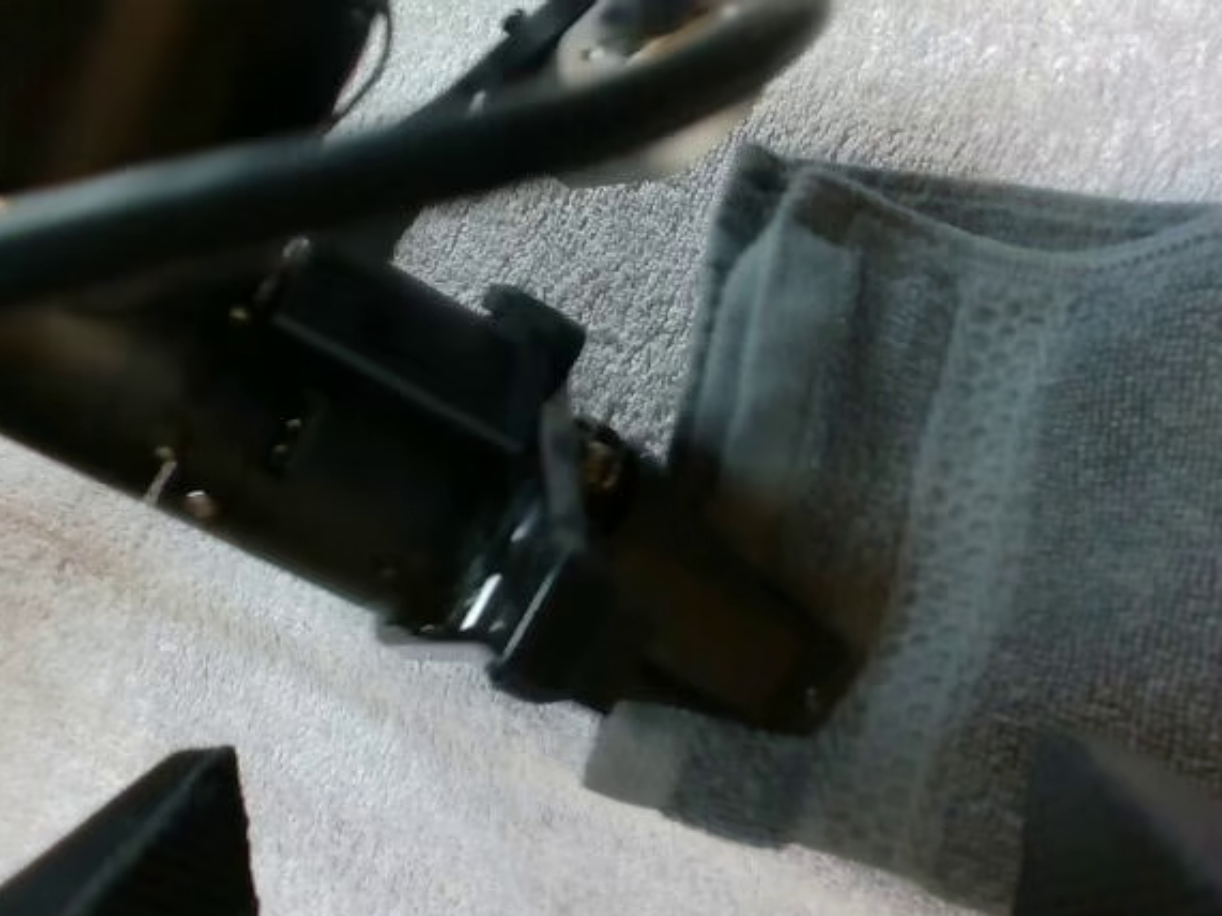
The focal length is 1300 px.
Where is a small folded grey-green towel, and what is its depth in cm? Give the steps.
Location: (966, 493)
Edge pixels: (882, 870), (1039, 188)
Size in the image = sqrt((1039 - 882)^2 + (870 - 188)^2) = 700 px
Physical size: about 16.2 cm
Distance = focal length * physical size / size in the image = 1300 * 16.2 / 700 = 30.1 cm
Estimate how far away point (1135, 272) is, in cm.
29.3
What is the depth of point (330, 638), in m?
0.379
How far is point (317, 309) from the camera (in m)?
0.203
